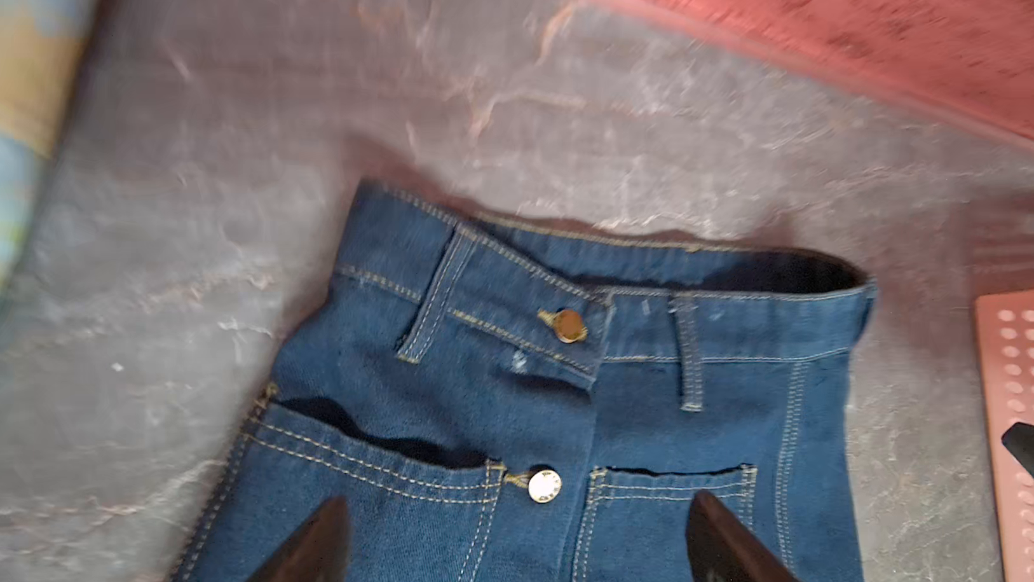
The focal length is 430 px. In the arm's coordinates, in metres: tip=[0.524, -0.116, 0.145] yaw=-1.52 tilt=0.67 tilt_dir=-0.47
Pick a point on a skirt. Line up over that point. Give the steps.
Skirt: pixel (574, 409)
Where the gripper would land: (428, 411)
Offset right in the image: about 0.077 m
Offset up in the image: about -0.005 m
Image right, in the arm's axes = (cos(yaw), sin(yaw)) = (cos(-1.52), sin(-1.52)) = (0.051, -0.999)
Image up, in the arm's axes = (-sin(yaw), cos(yaw)) = (0.999, 0.051)
Move = offset right * image right + offset up * image up = 0.077 * (0.051, -0.999) + (-0.005) * (0.999, 0.051) = (-0.001, -0.077) m
Target = tip + move = (0.524, -0.116) + (-0.001, -0.077) = (0.523, -0.193) m
Length of the move = sqrt((-0.001)^2 + (-0.077)^2) = 0.077 m
Lined up already (within 0.02 m)? 0.077 >= 0.02, so no
